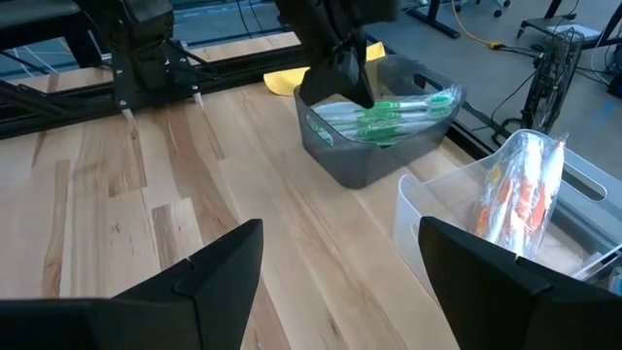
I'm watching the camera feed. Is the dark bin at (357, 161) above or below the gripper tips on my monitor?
Above.
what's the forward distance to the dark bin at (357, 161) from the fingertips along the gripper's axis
0.236 meters.
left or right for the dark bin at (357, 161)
Right.
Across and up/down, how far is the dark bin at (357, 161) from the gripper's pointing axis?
Right: 0.033 meters, then down: 0.053 meters.
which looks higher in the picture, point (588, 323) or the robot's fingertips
The robot's fingertips.
